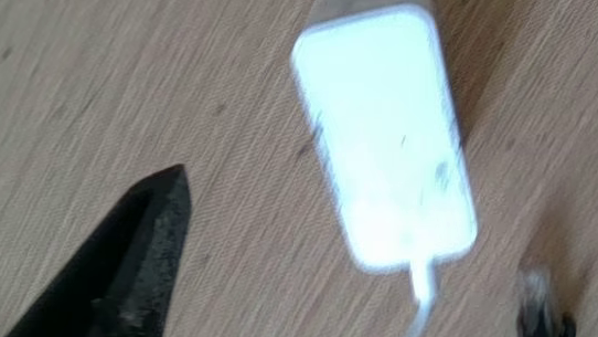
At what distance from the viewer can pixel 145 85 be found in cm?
21.1

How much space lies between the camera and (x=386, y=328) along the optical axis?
20.6 centimetres

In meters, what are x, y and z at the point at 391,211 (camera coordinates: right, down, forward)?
(0.020, 0.009, 0.148)

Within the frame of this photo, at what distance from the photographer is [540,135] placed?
0.612 ft

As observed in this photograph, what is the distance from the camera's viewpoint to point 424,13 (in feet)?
0.435

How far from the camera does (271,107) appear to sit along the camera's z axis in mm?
203

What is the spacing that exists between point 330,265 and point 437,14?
76mm

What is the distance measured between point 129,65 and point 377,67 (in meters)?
0.097

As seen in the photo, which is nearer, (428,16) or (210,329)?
(428,16)

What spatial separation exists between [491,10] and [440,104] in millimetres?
58

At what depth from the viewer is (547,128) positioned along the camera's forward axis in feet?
0.610

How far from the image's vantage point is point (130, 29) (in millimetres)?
209

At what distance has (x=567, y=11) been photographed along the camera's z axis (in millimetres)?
180

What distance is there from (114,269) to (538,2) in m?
0.134

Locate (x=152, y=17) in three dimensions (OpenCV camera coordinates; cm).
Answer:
(-4.0, -4.1, 20.6)

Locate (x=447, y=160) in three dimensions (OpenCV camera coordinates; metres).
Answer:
(0.030, -0.001, 0.142)

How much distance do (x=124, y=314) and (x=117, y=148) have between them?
135mm

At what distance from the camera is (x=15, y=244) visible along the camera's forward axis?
9.09 inches

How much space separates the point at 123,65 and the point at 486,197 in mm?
108
